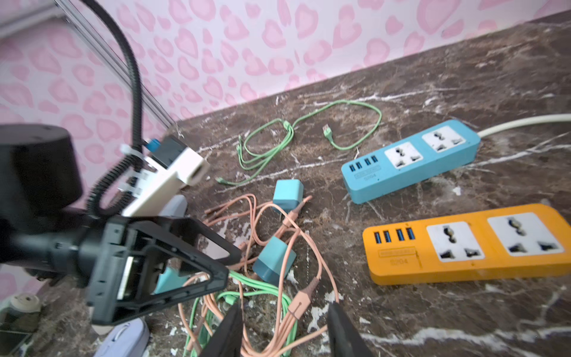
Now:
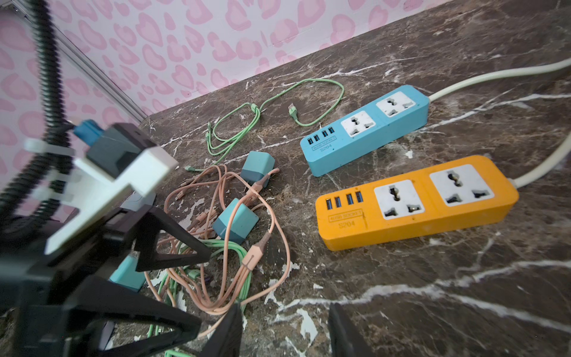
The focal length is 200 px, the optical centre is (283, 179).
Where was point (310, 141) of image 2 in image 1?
[352, 168]
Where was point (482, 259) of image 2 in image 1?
[547, 314]
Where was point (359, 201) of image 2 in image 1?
[411, 238]
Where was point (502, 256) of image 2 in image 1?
[569, 313]
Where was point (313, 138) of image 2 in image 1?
[355, 165]
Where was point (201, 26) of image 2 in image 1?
[237, 42]
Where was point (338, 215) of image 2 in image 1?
[388, 250]
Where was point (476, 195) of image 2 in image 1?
[543, 248]
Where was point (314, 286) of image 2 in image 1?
[360, 319]
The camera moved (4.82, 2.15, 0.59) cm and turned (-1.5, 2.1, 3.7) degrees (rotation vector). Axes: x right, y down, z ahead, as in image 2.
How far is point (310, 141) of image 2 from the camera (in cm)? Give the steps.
In image 1: (352, 168)
Lens distortion: small
Without the rotation = (352, 168) rotated by (1.5, -2.1, -3.7) degrees = (343, 159)
Shift in x = 343 - 310 = 33 px
Pixels from centre = 343 - 283 = 60 px
Depth = (focal length · move right - pixels from centre · move ahead) / shift = (200 · 4.82 - 60 · 0.59) / 33 = (964 - 35.4) / 33 = 928.6 / 33 = 28.1 cm
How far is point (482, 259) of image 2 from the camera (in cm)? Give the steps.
In image 1: (547, 314)
Lens distortion: small, but non-square pixels can throw off triangulation
Estimated depth ≈ 16.5 cm
